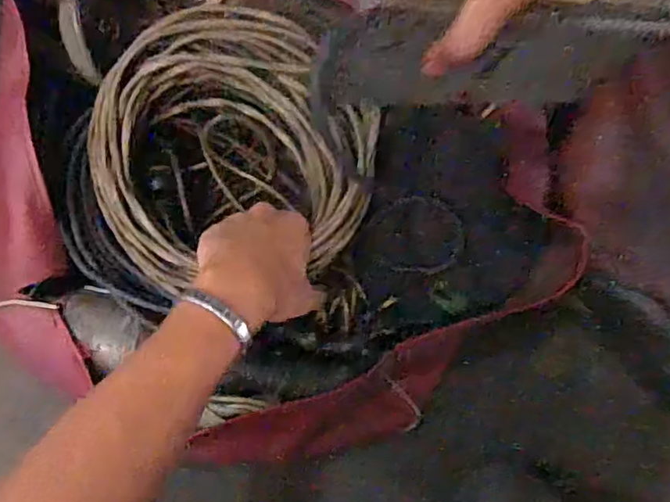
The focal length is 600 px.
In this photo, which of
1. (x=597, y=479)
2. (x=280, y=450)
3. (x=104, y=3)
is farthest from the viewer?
(x=104, y=3)

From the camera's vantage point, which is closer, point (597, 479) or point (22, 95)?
point (597, 479)

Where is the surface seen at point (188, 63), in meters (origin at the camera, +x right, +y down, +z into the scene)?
(-0.125, -0.154, 0.510)

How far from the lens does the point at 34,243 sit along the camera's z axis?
0.505 m

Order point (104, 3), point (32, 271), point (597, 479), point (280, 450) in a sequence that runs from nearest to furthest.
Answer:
point (597, 479)
point (280, 450)
point (32, 271)
point (104, 3)

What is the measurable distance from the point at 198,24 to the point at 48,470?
0.381 metres

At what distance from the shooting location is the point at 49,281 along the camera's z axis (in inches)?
19.92

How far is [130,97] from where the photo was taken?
19.68 inches

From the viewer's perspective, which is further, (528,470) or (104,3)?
(104,3)

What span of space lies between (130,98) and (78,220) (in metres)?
0.117

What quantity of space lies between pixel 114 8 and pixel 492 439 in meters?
0.506

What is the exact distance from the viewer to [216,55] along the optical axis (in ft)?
1.695

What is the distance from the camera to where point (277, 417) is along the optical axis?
0.467m

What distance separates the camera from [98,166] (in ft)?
1.630

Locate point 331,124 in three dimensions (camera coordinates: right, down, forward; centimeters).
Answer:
(-0.6, -9.4, 48.1)

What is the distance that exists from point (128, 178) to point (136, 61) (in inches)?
3.75

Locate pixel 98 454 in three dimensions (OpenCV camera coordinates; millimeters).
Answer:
(-116, 100, 268)

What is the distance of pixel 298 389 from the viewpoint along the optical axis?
47.3cm

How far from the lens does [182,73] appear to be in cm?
51.0

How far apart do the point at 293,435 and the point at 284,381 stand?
1.71 inches

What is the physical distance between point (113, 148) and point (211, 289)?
0.663 feet

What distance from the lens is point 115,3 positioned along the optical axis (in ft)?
1.894
